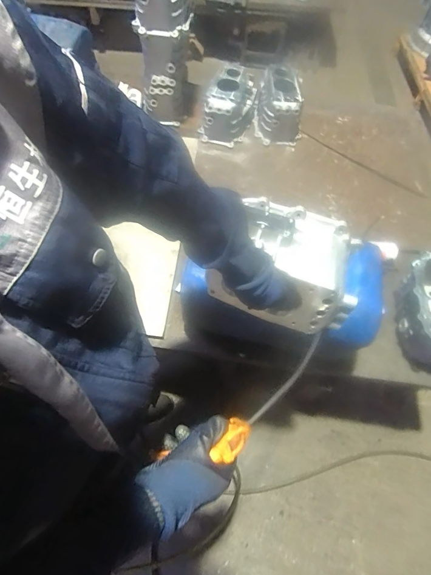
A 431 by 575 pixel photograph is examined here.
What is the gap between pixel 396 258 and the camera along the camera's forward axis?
1.15 metres

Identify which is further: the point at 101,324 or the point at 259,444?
the point at 259,444

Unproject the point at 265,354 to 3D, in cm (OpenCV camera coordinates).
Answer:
(13.9, 18.4, 93.8)

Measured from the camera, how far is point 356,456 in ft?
4.18

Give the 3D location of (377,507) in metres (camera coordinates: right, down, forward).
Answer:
(0.591, 0.798, 1.232)

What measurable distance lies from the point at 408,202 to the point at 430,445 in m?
0.95

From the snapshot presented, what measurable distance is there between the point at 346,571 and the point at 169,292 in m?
1.11

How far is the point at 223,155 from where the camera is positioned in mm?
1319

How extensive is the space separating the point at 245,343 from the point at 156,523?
2.106 ft

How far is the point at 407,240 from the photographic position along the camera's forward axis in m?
1.18

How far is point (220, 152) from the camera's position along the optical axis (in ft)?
4.32

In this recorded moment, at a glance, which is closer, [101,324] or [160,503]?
[101,324]

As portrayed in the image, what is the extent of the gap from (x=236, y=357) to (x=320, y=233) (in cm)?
45.7

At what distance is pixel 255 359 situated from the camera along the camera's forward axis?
0.95 metres

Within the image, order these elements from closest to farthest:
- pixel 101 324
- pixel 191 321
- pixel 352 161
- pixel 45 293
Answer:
pixel 45 293
pixel 101 324
pixel 191 321
pixel 352 161

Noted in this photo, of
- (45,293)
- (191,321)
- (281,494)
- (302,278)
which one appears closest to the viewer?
(45,293)

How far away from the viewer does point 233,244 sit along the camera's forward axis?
0.47 m

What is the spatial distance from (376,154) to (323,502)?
1358 mm

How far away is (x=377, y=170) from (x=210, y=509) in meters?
1.44

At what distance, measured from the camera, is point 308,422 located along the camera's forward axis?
1.37 m

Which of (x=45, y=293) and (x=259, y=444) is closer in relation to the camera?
(x=45, y=293)

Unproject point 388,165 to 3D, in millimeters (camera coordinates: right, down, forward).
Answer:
(708, -501, 1387)

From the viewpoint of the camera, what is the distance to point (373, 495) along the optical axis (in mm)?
1254
